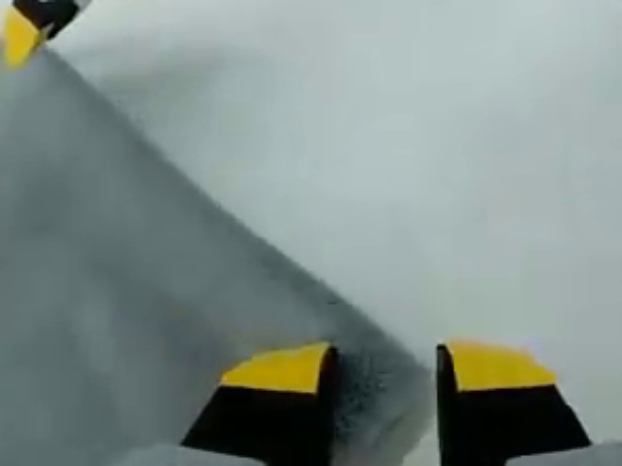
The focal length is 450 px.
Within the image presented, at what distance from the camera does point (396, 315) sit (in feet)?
0.506

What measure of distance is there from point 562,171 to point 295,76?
0.503ft

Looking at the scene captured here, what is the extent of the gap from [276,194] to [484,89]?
139 millimetres

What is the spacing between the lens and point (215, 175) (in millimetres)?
194

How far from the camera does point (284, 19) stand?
0.918ft

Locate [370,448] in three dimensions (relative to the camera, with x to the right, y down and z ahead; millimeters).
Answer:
(15, 68, 127)

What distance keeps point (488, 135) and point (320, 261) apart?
112 millimetres

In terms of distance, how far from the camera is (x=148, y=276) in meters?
0.162

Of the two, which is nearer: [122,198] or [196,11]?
[122,198]

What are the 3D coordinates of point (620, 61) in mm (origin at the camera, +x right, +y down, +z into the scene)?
(234, -124, 261)

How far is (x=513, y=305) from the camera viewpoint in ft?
0.505

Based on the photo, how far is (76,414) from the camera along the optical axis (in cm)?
13.0

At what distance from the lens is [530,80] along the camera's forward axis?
0.240m

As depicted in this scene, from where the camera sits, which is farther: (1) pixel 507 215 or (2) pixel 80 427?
(1) pixel 507 215

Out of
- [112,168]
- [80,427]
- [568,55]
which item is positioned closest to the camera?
[80,427]

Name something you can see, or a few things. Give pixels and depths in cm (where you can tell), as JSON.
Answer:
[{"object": "grey towel", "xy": [19, 284]}, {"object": "white table", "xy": [421, 74], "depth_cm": 24.0}]

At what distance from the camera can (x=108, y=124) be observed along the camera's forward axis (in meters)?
0.213

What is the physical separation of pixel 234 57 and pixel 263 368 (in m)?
0.205
